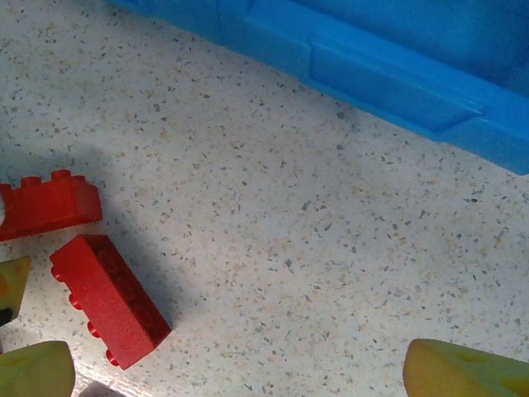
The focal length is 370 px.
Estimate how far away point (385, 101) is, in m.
0.16
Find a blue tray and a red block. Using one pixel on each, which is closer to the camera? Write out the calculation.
Blue tray: at (437, 62), depth ≈ 14.2 cm
Red block: at (124, 317), depth ≈ 16.9 cm
Comparison: 14.2 < 16.9
Closer: blue tray
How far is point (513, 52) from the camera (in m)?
0.19
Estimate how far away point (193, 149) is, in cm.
20.3
